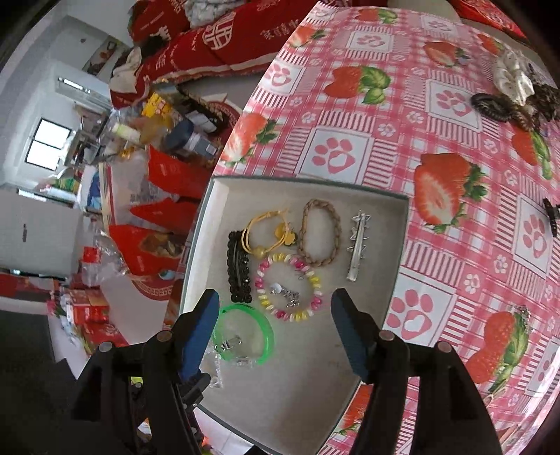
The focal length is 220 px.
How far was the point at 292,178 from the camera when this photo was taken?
0.194m

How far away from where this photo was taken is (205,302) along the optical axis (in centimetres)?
10.2

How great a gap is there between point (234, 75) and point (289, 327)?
1454mm

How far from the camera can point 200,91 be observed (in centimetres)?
120.8

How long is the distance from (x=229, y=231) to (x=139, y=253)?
31.9 centimetres

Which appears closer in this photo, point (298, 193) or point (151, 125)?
point (298, 193)

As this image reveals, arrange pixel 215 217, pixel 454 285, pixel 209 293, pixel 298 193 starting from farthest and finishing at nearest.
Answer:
pixel 215 217
pixel 298 193
pixel 454 285
pixel 209 293

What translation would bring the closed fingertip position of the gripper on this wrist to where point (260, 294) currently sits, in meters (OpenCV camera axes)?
(-0.015, 0.022, 0.091)

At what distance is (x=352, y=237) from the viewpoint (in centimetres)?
18.6

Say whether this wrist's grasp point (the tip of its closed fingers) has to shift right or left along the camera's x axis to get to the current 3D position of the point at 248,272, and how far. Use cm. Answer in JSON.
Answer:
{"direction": "left", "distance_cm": 2.9}

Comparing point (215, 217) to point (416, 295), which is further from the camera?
point (215, 217)

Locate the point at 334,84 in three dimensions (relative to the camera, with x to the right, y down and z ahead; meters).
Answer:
(0.080, -0.209, 0.228)

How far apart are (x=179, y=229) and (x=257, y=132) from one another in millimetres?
306

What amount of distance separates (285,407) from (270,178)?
0.250 metres

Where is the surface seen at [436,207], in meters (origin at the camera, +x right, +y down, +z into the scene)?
(0.151, -0.030, 0.158)

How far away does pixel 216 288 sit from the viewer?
255mm

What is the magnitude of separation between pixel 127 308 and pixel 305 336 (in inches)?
70.99

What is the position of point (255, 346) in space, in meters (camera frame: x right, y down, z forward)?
(-0.021, 0.119, 0.216)

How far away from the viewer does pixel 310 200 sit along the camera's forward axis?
0.207 metres

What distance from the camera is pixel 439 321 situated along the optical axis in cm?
14.1

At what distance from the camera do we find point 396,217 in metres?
0.170

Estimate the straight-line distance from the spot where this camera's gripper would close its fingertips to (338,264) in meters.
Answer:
0.086

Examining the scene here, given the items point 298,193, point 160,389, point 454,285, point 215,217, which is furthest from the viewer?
point 215,217

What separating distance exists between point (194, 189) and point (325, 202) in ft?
1.168

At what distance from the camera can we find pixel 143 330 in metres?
1.274

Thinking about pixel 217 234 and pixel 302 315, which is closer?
pixel 302 315

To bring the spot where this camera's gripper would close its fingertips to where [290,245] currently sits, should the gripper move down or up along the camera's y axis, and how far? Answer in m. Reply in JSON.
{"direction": "up", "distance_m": 0.030}
